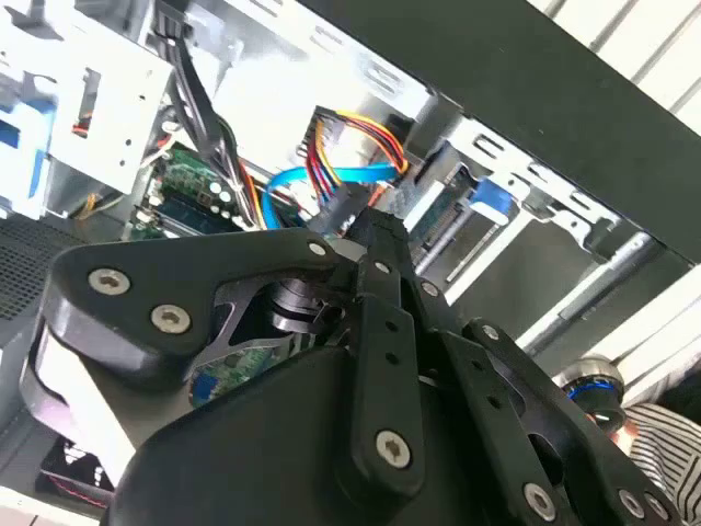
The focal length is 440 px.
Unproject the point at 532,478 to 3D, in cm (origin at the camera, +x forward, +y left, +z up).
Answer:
(7.1, -3.0, -3.6)

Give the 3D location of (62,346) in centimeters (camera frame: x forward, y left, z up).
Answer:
(6.6, 4.4, -1.3)

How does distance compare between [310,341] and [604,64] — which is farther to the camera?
[604,64]

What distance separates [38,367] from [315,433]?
0.05 metres

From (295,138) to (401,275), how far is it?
0.745 ft

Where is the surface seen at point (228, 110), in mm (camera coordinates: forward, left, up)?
(320, 89, 111)

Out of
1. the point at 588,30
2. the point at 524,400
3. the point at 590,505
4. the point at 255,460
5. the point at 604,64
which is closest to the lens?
the point at 255,460

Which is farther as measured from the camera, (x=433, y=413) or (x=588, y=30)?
(x=588, y=30)

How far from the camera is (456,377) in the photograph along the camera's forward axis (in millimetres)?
89

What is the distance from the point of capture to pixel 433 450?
0.08m

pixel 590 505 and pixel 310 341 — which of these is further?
pixel 310 341

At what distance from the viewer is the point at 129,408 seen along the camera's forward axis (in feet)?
0.21

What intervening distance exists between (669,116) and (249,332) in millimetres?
161

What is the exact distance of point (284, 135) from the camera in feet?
1.06

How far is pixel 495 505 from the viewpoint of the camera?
67mm

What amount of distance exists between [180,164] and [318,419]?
0.30m

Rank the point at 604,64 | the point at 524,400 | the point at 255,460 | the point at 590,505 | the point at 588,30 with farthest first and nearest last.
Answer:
1. the point at 588,30
2. the point at 604,64
3. the point at 524,400
4. the point at 590,505
5. the point at 255,460

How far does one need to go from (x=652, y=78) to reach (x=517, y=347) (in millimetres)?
301

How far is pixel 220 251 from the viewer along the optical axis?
0.303ft

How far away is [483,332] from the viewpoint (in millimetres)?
115

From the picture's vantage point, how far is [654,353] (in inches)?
17.40

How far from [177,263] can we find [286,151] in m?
0.26

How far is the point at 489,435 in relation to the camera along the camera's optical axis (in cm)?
7.5
